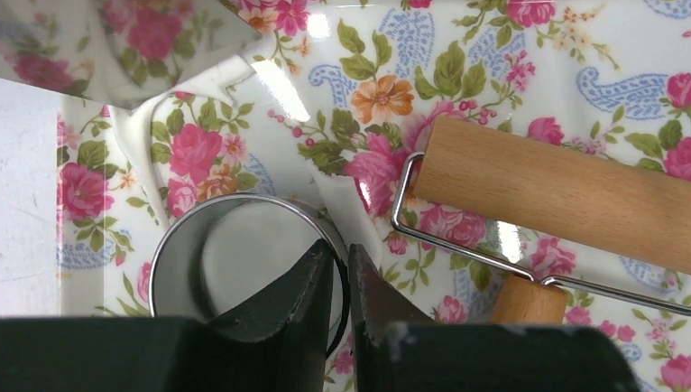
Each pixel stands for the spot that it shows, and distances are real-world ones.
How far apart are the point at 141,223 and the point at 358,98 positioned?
11.3 centimetres

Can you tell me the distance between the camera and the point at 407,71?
0.531 feet

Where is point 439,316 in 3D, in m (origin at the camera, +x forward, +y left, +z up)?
(0.160, -0.039, -0.050)

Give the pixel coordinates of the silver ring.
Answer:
(168, 256)

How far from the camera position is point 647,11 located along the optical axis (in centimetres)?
15.1

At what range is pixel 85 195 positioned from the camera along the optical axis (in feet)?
0.577

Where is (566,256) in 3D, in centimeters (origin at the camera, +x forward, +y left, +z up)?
(15.5, -9.0, -2.4)

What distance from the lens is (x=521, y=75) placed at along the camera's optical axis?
0.512 ft

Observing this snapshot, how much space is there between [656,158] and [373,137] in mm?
111

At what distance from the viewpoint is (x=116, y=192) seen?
0.181m

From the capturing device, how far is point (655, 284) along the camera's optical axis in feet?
0.497

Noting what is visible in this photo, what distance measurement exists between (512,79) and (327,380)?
0.148 meters

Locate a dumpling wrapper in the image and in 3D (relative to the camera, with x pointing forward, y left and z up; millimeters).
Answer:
(253,256), at (167, 39, -26)

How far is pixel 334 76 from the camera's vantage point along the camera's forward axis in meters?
0.166

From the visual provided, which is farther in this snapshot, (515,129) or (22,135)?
(22,135)

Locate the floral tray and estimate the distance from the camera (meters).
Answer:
[604,66], 0.152 meters

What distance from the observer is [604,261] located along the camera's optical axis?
0.505 feet

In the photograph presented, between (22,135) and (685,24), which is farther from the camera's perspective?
(22,135)

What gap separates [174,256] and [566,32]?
0.180 meters
